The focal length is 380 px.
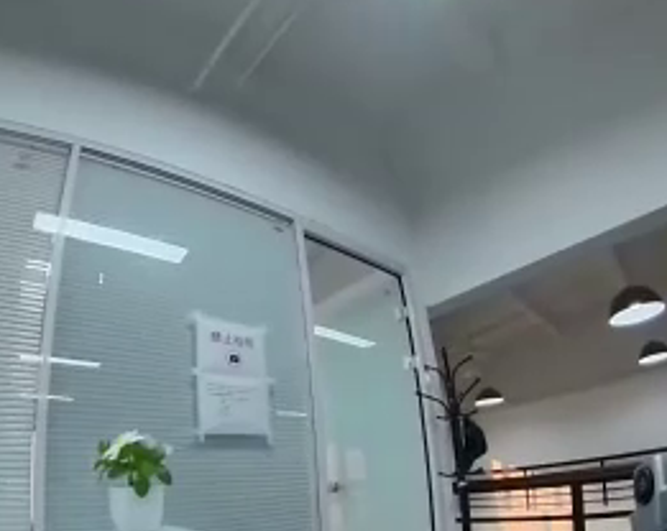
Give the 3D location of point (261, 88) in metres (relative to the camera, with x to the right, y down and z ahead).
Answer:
(-0.404, -1.141, 2.497)

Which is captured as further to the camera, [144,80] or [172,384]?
[144,80]

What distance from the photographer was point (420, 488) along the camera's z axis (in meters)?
1.96

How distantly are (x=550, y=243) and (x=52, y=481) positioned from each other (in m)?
2.56

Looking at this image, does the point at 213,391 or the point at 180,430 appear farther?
the point at 213,391

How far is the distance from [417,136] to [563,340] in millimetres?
1818

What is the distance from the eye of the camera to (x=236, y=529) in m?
1.08

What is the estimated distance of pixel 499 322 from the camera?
2.86 m

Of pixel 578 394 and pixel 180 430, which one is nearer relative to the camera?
pixel 180 430

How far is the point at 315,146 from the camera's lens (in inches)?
102.74

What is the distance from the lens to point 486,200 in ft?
8.57

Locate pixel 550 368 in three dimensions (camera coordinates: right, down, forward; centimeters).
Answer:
(155.1, 62.4, 260.3)

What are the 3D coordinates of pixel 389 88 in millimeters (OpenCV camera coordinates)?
(393, -1187, 2707)

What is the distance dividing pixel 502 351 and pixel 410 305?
911 mm

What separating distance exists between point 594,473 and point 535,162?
178.3cm

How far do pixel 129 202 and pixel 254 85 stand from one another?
4.498ft

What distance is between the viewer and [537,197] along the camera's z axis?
2.35 m

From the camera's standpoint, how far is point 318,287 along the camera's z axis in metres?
2.05

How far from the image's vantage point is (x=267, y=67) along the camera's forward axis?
2.40 m

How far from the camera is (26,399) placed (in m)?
0.83

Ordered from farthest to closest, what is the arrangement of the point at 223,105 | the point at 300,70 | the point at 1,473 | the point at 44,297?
1. the point at 300,70
2. the point at 223,105
3. the point at 44,297
4. the point at 1,473

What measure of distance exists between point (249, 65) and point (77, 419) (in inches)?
83.95

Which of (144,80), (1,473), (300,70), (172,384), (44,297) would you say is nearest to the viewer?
(1,473)
